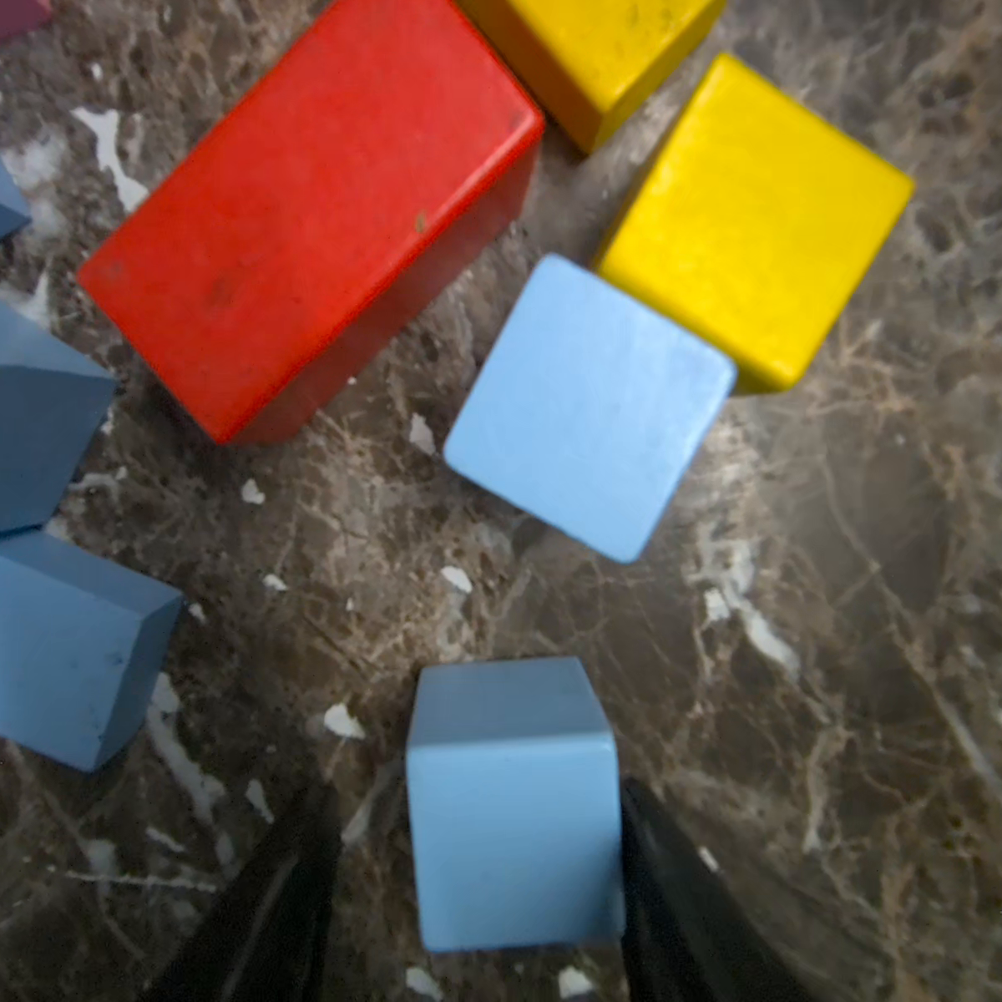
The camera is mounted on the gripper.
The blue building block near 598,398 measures 30 mm across.
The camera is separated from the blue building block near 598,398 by 74 mm.
